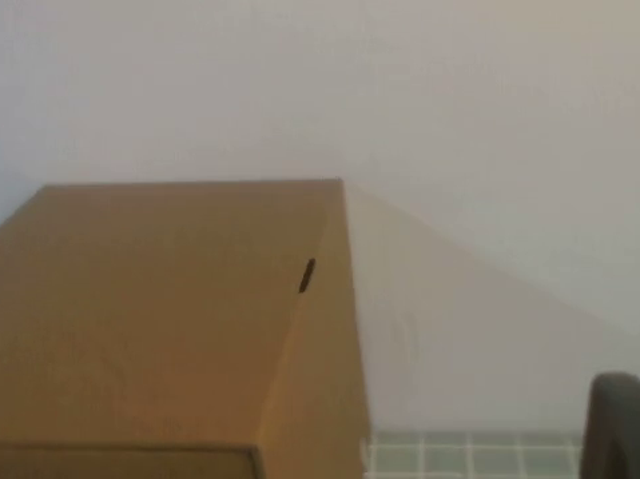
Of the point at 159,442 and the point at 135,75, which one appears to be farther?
the point at 135,75

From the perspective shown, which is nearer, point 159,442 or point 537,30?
point 159,442

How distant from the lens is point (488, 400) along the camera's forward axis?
2.410 ft

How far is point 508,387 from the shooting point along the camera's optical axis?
2.374 feet

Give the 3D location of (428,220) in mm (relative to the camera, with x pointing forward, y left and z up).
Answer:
(649, -87, 15)

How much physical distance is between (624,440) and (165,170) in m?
0.606

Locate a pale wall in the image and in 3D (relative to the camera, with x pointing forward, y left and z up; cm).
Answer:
[521,107], at (59.3, -14.7, 9.6)

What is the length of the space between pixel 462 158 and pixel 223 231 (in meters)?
0.190

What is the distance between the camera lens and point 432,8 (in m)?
0.568

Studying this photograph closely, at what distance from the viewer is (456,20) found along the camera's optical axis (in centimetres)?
57.0

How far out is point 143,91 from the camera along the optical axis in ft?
2.081

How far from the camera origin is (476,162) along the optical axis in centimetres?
61.8

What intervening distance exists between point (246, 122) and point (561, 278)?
28.4 cm

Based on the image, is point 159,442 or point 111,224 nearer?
point 159,442

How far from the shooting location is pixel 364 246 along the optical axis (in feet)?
2.200

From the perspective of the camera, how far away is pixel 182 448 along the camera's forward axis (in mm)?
399

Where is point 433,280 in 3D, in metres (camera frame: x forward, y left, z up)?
(0.678, -0.096, -0.035)

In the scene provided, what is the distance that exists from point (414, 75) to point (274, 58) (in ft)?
0.341
